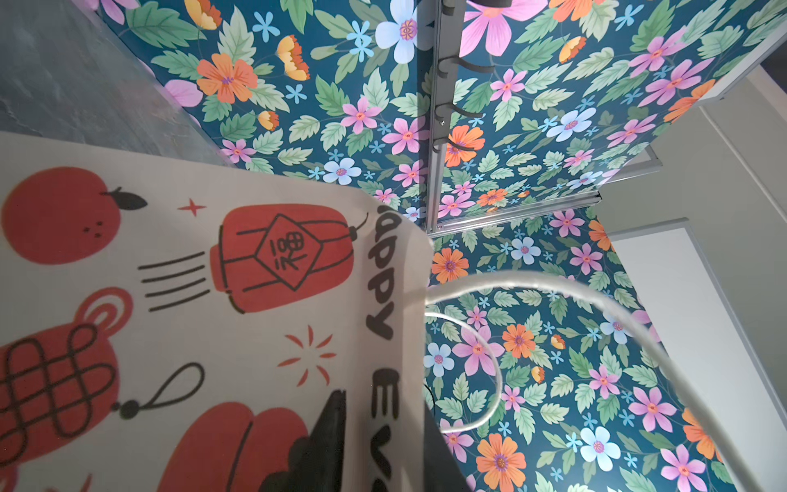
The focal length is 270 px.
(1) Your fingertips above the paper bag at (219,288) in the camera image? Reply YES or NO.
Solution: NO
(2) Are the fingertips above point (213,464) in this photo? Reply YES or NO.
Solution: YES
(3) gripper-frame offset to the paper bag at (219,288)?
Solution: 5.8 cm left, then 3.0 cm up, then 2.5 cm forward
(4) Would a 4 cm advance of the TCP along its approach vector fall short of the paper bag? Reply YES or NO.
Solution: NO
